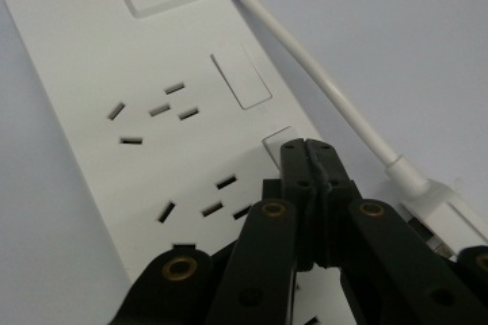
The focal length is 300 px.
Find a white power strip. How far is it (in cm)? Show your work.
Location: (178, 110)
Opposite edges: (71, 145), (266, 57)
Size in pixels = √((266 − 71)² + (145 − 57)²) = 214 px
Physical size ≈ 8.3 cm
Distance = focal length × physical size / size in pixels = 300 × 8.3 / 214 = 11.6 cm
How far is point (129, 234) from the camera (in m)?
0.099
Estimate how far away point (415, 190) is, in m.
0.119
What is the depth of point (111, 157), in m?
0.106
